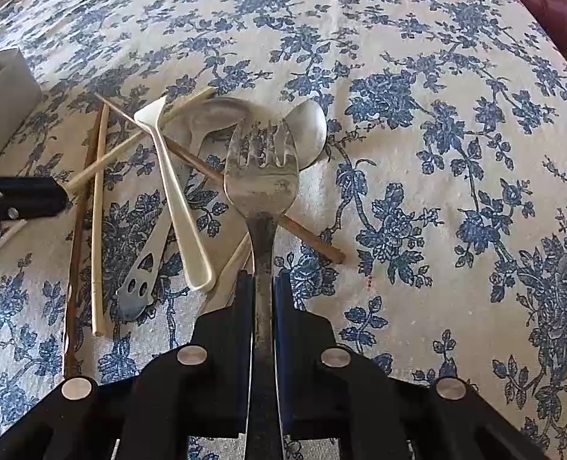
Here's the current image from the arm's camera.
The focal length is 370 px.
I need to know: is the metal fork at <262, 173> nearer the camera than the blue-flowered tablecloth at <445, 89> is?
Yes

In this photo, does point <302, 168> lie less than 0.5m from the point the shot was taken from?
Yes

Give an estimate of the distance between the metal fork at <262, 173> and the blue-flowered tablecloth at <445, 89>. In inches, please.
7.0in

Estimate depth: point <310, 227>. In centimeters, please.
18.6cm

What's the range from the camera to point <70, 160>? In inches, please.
9.0in

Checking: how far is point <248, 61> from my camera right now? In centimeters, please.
27.4cm

